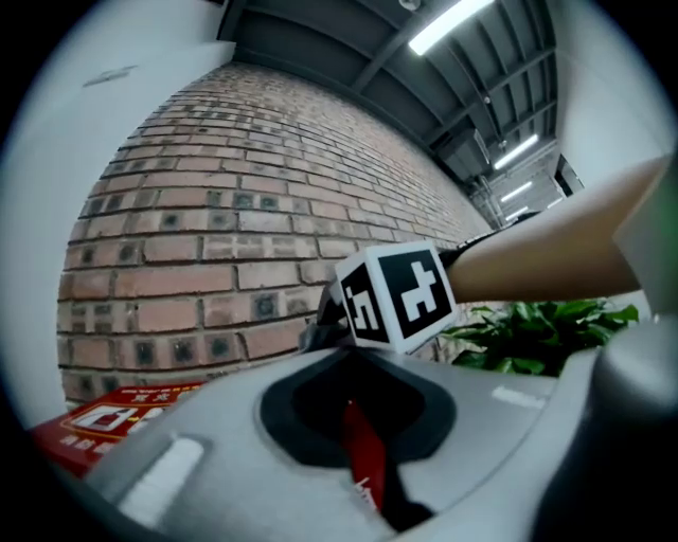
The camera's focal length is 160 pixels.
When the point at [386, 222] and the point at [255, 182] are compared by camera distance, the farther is the point at [386, 222].
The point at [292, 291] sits 12 inches from the camera.
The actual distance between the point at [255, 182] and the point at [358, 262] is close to 16 inches.
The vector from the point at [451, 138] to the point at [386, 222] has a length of 110 inches.
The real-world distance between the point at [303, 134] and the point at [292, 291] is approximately 25 inches.
